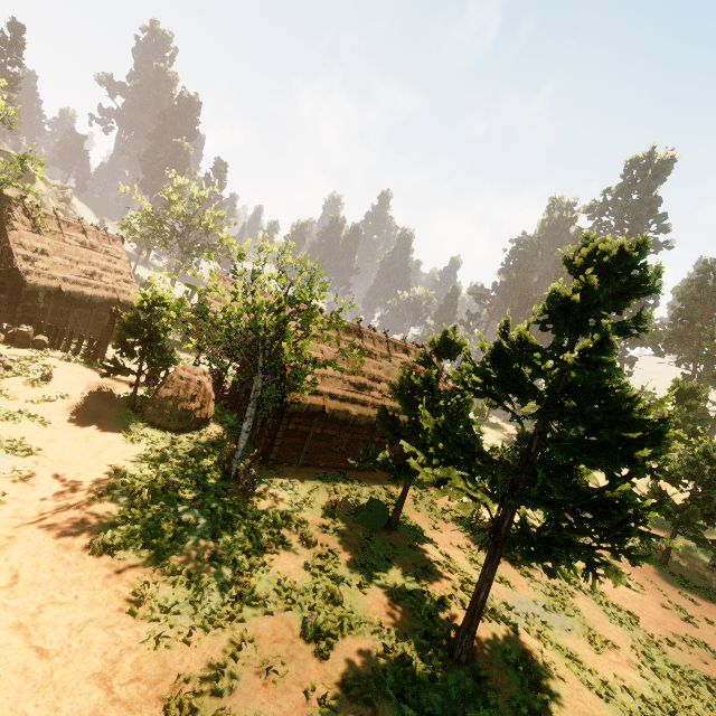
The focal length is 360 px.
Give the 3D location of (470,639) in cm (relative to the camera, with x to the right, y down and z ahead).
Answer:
(292, 732, 931)

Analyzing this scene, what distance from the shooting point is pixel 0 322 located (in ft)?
72.7

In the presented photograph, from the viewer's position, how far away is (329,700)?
7688mm

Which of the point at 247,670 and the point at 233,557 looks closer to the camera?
the point at 247,670

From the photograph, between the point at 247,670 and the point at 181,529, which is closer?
the point at 247,670

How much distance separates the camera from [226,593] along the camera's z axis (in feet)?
31.9

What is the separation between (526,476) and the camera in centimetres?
842

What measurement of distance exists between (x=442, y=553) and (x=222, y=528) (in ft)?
28.2

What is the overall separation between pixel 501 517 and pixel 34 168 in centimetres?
3396

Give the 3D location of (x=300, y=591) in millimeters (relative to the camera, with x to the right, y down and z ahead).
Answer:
(-1706, 6908, 10602)

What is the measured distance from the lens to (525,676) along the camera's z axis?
948 centimetres

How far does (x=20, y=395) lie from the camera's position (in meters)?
16.0

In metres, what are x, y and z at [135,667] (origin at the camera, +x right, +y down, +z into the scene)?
(-4.57, 6.37, 7.38)

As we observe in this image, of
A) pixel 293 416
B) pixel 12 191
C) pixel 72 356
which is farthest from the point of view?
pixel 12 191

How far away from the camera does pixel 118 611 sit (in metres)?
8.38

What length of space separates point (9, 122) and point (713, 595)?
51.1 m

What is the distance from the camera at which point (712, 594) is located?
21734 mm

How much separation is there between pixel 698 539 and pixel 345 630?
1073 inches

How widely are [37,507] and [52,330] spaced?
59.6 ft

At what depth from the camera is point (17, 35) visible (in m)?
51.1

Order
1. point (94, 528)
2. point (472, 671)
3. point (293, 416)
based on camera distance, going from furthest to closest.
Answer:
point (293, 416) → point (94, 528) → point (472, 671)

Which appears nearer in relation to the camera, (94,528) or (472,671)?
(472,671)

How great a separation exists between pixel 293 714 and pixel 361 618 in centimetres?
324
